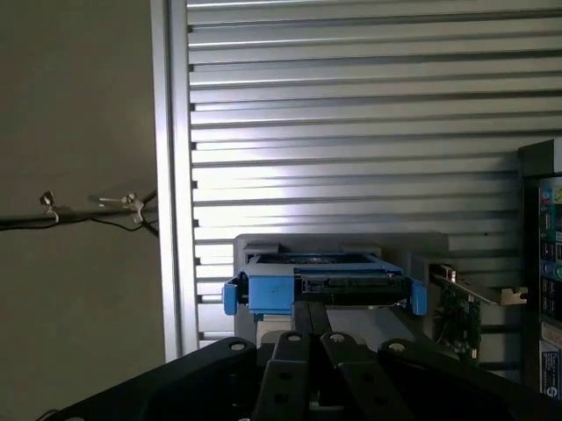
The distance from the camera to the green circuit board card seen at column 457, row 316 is 294mm.
